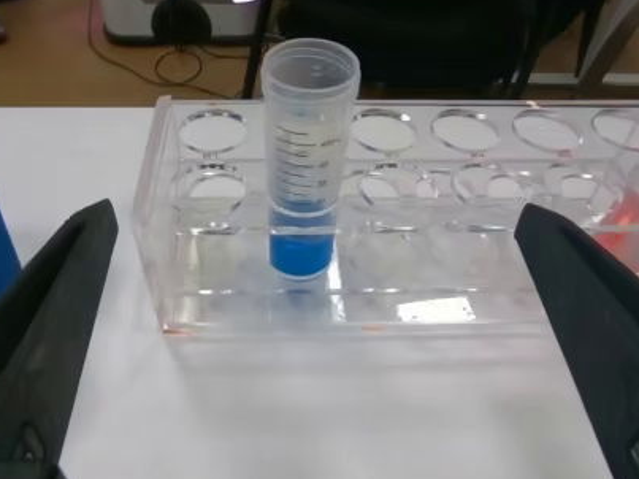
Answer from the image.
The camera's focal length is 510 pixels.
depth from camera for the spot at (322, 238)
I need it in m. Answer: 0.197 meters
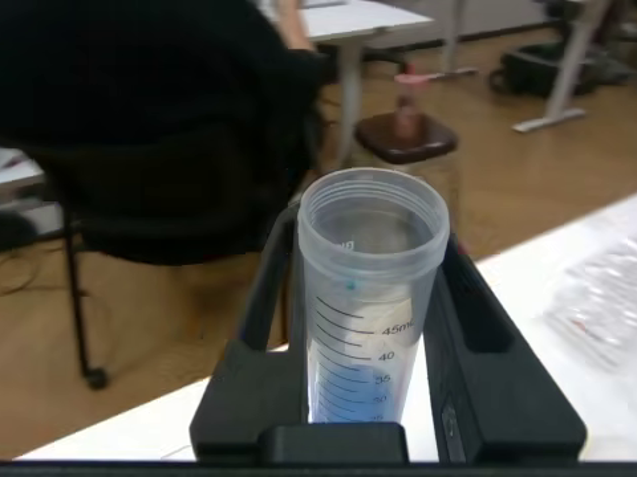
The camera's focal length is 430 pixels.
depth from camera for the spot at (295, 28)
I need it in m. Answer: 0.956 meters
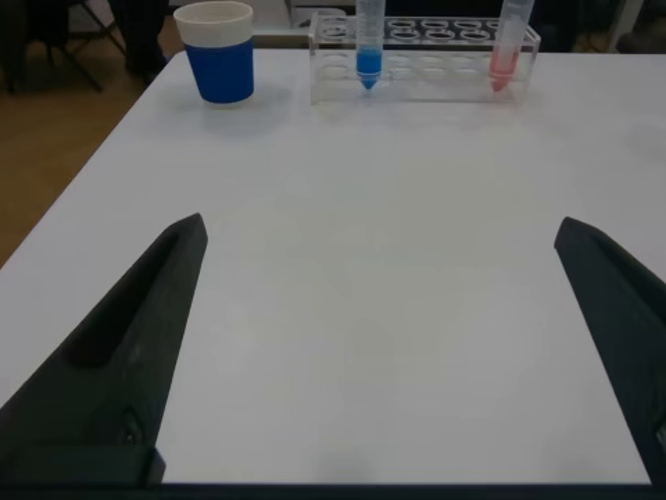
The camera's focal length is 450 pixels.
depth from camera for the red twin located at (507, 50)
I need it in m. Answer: 0.458 meters
